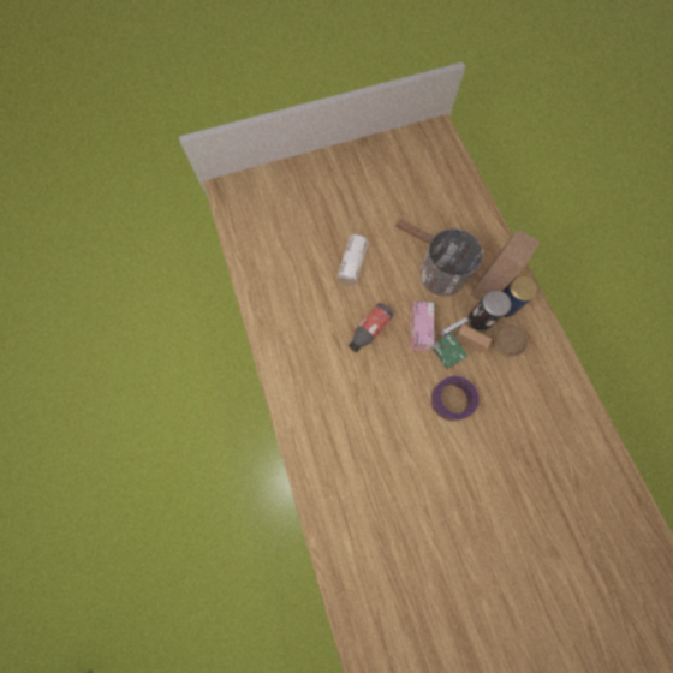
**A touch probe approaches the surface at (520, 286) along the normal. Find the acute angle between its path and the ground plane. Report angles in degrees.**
90°

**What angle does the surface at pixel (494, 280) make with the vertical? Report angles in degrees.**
0°

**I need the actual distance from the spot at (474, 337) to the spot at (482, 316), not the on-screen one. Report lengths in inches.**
2.1 inches

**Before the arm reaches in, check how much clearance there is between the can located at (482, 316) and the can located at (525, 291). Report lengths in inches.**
0.5 inches

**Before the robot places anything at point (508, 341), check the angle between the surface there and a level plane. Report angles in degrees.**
0°

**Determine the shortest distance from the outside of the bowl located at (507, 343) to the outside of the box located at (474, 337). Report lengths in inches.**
0.6 inches

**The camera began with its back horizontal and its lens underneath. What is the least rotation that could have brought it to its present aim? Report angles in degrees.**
18°

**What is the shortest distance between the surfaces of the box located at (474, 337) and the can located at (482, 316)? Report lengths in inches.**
1.0 inches

